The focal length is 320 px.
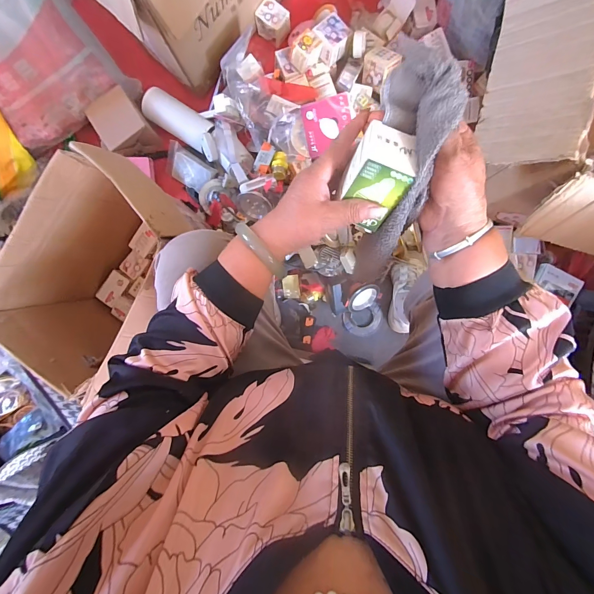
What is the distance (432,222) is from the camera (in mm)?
311

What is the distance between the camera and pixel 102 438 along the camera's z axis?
9.43 inches

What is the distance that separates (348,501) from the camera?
0.20 metres

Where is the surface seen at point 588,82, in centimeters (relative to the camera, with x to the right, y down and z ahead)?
(41.6, -30.6, 45.2)

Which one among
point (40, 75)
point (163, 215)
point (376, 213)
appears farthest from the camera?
point (40, 75)

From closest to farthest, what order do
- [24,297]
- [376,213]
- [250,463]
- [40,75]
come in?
[250,463]
[376,213]
[24,297]
[40,75]

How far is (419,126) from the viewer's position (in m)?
0.28

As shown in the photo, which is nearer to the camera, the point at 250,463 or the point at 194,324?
the point at 250,463

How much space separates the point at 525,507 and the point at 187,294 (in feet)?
1.06

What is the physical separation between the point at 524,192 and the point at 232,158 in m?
0.60

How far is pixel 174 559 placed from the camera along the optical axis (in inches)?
6.87

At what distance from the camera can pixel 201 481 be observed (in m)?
0.22

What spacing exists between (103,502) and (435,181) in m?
0.34

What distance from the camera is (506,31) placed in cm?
53.3

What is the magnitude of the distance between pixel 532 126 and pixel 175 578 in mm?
673

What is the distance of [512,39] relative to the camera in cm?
52.1

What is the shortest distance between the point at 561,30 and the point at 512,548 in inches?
26.57

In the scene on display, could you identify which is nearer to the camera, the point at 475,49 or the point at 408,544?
the point at 408,544

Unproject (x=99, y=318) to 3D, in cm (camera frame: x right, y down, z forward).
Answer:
(-46.1, 4.9, 73.7)

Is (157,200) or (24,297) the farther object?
(24,297)

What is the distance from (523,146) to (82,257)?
0.85 m

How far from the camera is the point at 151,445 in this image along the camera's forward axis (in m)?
0.22

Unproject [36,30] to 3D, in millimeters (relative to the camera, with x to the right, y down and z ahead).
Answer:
(-530, -543, 643)
